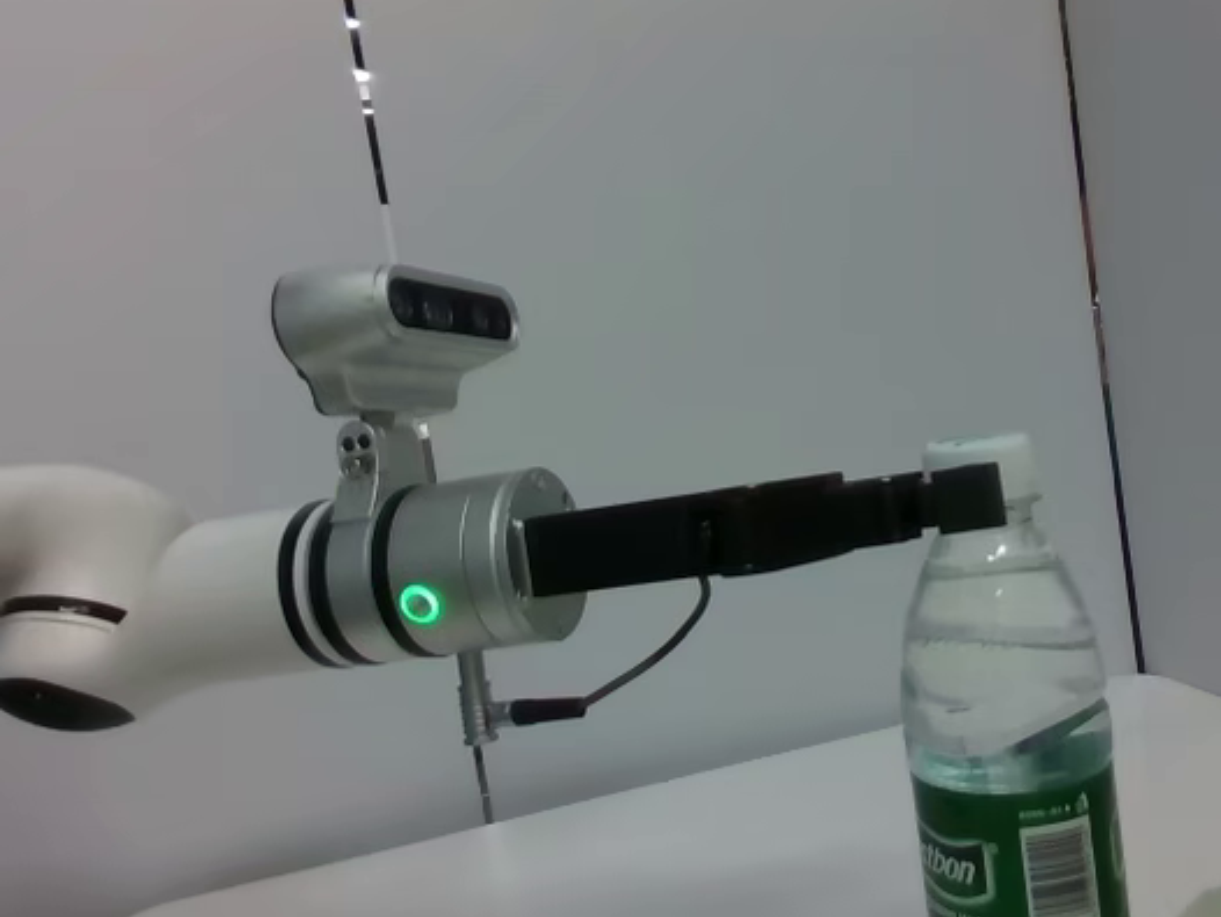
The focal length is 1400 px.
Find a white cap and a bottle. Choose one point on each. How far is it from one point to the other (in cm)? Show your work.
White cap: at (1008, 449), depth ≈ 41.6 cm
Bottle: at (1008, 737), depth ≈ 40.8 cm
Difference in the image plane ≈ 8.3 cm
Depth difference = 41.6 - 40.8 = 0.8 cm
Distance = sqrt(difference in the image plane^2 + depth difference^2) = sqrt(8.3^2 + 0.8^2) = 8.3 cm
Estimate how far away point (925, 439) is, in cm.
84.7
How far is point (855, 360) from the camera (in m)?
0.833
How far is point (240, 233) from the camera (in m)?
0.746
